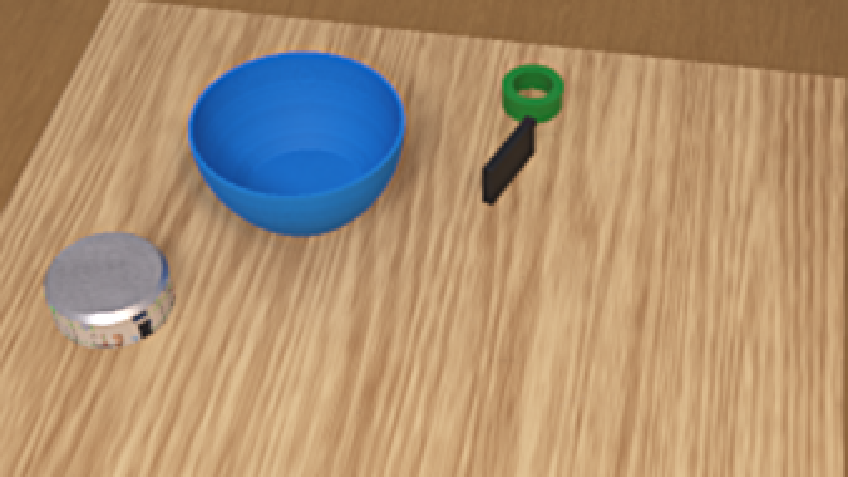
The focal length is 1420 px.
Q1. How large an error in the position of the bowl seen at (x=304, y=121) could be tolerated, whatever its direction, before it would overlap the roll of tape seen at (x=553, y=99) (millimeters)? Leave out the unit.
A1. 108

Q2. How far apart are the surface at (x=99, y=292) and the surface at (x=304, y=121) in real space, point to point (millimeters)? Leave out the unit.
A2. 223

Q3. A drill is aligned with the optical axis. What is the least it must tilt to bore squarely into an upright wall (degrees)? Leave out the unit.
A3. 47

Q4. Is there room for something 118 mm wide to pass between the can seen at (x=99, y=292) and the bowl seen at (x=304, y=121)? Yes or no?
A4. no

